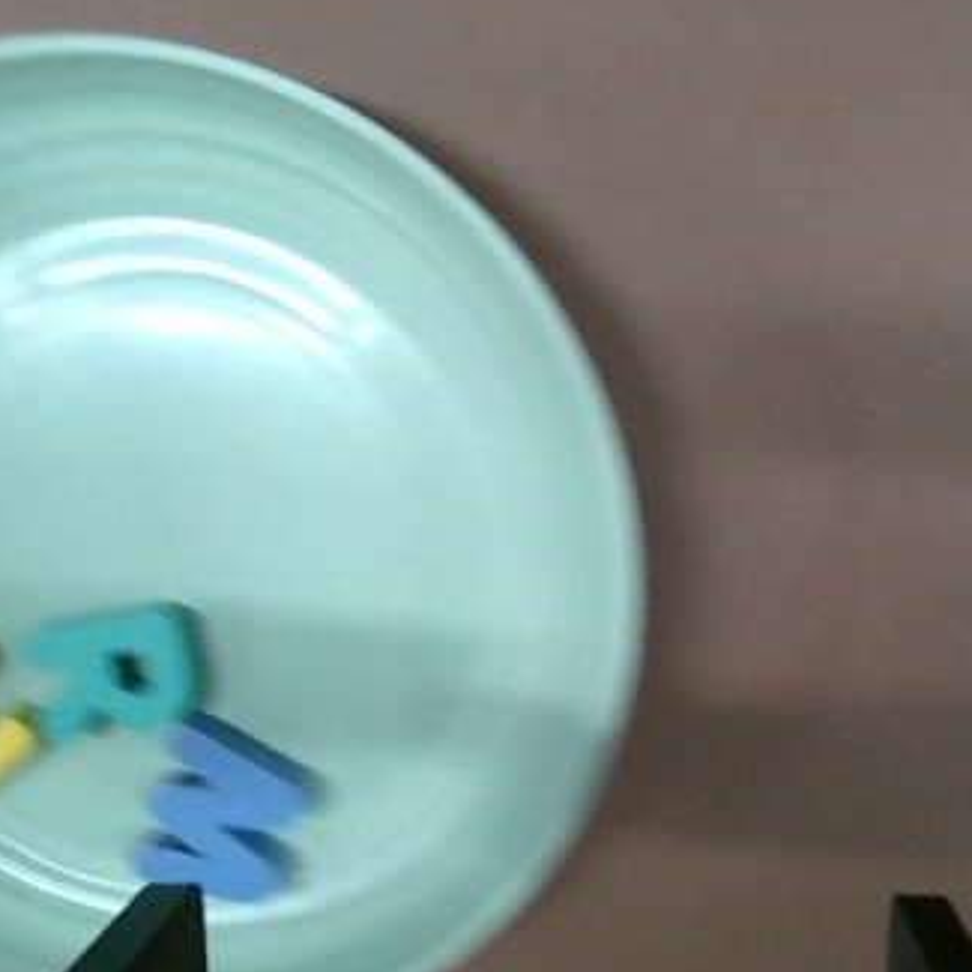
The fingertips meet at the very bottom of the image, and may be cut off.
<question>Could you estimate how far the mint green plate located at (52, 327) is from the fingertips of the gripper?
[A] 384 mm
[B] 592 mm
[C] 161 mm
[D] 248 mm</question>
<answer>C</answer>
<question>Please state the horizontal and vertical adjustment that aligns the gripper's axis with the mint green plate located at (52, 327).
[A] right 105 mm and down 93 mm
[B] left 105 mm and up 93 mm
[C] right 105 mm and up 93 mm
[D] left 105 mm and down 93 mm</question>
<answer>B</answer>
